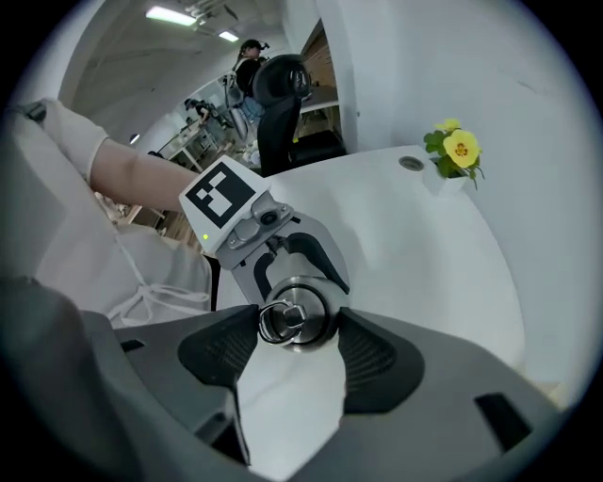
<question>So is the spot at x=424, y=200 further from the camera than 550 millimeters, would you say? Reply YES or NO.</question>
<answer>NO.</answer>
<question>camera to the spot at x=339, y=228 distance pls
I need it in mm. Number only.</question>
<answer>259</answer>
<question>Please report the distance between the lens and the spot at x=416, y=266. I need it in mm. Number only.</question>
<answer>192</answer>
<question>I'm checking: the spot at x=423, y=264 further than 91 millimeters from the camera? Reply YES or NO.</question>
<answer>YES.</answer>
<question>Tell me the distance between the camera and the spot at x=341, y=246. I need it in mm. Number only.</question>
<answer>242</answer>
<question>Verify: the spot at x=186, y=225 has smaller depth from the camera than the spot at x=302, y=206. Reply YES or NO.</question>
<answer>NO.</answer>
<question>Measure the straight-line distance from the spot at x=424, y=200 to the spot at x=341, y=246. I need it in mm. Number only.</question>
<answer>207</answer>
